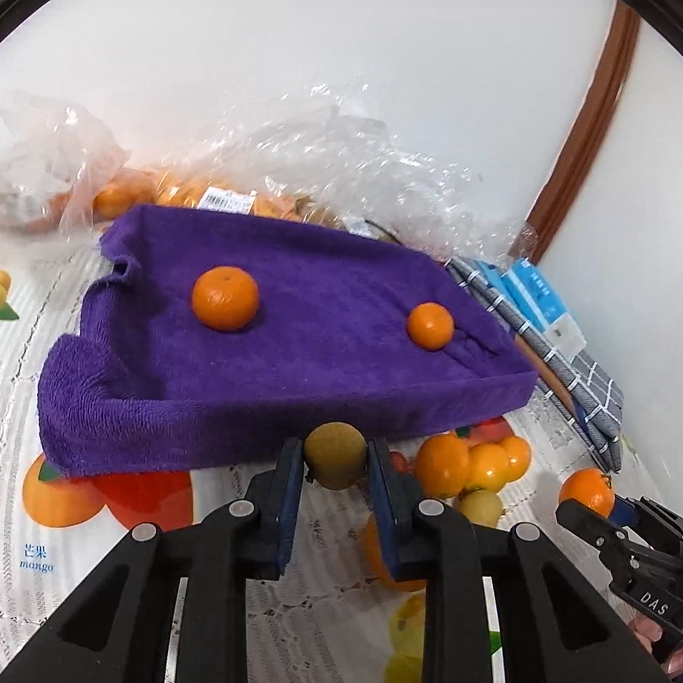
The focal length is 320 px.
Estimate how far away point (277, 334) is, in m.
0.210
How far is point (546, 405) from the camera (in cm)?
30.0
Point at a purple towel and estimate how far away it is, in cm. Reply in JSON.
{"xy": [319, 336], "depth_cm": 22.5}
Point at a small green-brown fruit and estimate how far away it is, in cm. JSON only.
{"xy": [333, 454], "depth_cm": 11.0}
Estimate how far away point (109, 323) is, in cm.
12.0
